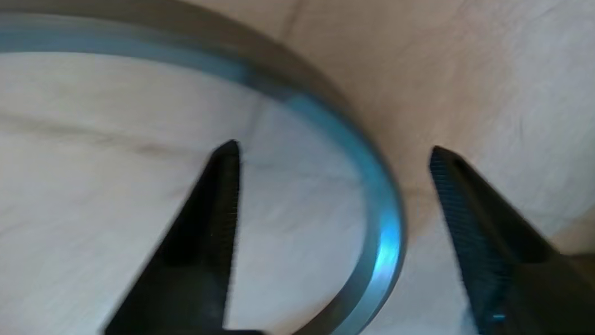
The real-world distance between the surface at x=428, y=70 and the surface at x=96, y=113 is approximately 11.7 centimetres.
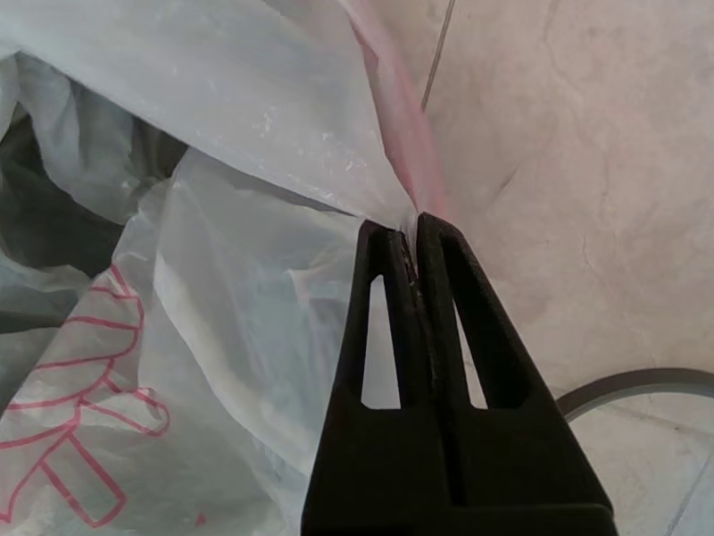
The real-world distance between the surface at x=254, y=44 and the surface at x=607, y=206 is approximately 34.4 centimetres.
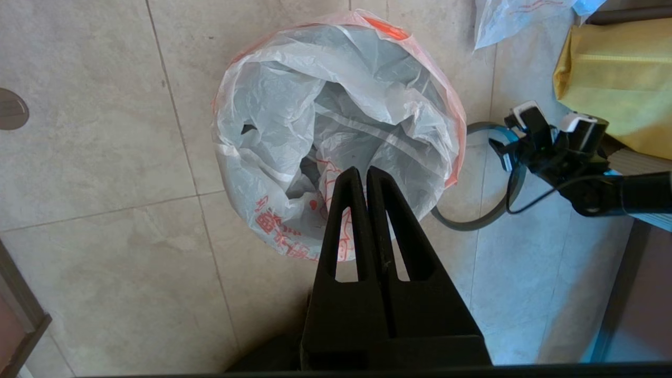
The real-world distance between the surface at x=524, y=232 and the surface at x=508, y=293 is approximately 20.1 centimetres.
